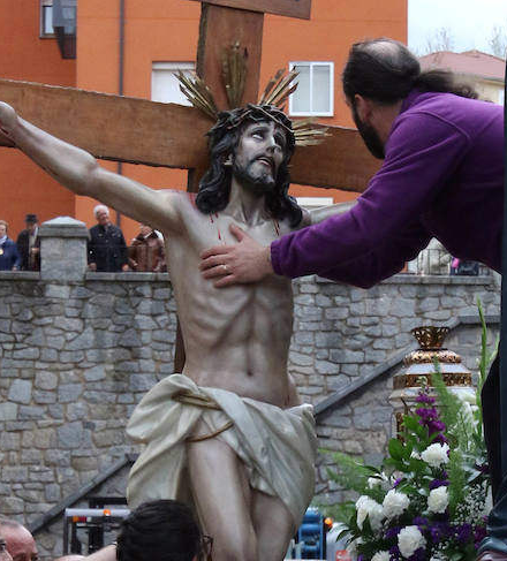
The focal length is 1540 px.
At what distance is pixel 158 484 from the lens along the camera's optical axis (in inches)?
165

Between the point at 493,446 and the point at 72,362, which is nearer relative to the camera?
the point at 493,446

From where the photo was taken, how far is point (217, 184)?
4.51 meters

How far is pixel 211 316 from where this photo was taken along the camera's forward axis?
171 inches

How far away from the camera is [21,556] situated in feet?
13.1

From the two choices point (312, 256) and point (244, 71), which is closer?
point (312, 256)

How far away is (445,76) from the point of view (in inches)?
163

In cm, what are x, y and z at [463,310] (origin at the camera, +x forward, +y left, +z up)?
(1919, -262, -37)

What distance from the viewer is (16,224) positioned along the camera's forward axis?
28.5m

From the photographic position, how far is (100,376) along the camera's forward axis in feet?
62.8

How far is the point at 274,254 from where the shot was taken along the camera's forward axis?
13.2ft

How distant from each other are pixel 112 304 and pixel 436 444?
15.1 meters

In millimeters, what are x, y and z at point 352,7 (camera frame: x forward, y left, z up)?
(25139, -1593, 4403)

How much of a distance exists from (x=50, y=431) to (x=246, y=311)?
49.3 ft

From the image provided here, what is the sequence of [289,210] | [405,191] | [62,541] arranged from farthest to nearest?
[62,541]
[289,210]
[405,191]

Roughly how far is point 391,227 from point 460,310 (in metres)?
15.7

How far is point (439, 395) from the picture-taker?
4.60 metres

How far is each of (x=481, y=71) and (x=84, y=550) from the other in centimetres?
2212

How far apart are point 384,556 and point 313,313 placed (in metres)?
15.5

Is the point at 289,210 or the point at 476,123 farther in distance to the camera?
the point at 289,210

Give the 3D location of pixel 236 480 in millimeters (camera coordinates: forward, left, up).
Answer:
(4171, 46, -544)

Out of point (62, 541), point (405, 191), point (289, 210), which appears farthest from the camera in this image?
point (62, 541)

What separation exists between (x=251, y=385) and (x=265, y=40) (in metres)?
19.8
